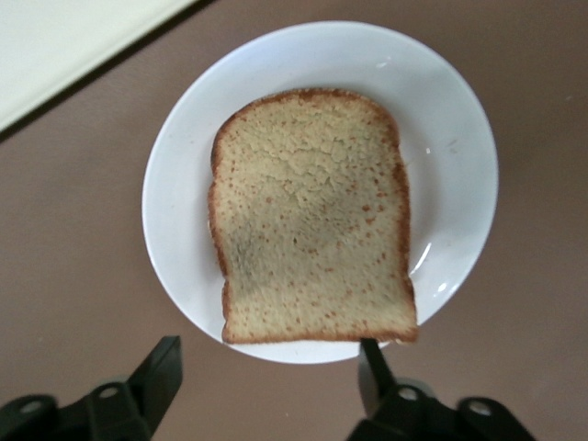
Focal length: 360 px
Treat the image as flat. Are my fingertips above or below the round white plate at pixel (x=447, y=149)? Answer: Below.
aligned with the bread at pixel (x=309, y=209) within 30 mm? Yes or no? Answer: No.
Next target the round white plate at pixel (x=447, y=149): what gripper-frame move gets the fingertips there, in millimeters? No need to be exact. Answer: Right: 107 mm, then up: 98 mm, then forward: 71 mm.
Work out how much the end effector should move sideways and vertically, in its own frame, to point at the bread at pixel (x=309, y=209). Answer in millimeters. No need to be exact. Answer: Right: 18 mm, then up: 63 mm.
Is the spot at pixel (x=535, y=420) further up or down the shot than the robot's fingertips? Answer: Down.
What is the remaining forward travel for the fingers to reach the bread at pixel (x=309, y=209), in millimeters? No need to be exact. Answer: About 38 mm.
